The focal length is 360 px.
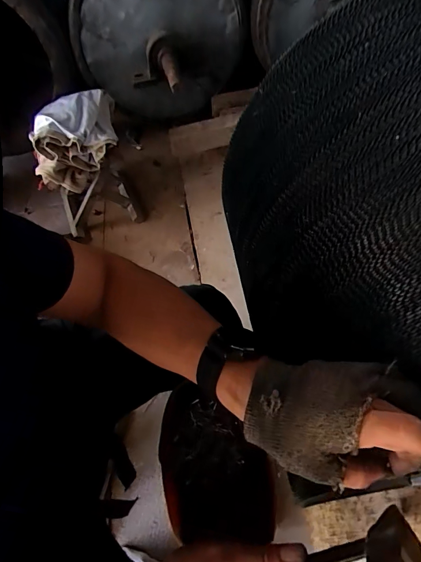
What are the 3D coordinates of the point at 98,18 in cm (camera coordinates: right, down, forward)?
(-35.4, -83.2, 115.6)

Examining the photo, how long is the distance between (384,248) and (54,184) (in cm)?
91.4

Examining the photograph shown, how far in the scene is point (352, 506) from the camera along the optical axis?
0.333 m

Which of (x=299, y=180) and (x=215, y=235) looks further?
(x=215, y=235)

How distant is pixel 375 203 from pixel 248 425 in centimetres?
24.9

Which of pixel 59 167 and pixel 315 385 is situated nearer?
pixel 315 385

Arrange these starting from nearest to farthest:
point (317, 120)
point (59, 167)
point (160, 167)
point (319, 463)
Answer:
point (319, 463)
point (317, 120)
point (59, 167)
point (160, 167)

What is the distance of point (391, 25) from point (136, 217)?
95.5cm

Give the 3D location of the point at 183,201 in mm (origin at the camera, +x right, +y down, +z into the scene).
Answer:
(-97, -288, 1324)

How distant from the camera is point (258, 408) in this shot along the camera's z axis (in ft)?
0.917

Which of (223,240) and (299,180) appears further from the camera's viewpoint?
(223,240)

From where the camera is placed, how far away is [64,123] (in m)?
0.966

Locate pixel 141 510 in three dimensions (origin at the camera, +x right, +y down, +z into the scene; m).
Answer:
(-0.153, 0.506, 0.801)

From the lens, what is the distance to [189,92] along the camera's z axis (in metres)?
1.343

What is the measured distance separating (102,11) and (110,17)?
0.025 metres

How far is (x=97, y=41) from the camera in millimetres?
1195

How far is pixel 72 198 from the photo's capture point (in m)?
1.370

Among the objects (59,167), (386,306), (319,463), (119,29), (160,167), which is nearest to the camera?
(319,463)

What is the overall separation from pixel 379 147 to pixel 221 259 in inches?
31.41

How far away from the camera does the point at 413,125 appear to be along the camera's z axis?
36.0cm

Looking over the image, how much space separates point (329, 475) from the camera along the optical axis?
0.262 meters

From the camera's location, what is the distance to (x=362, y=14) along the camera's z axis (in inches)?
18.45

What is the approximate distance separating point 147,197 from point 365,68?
1011 mm
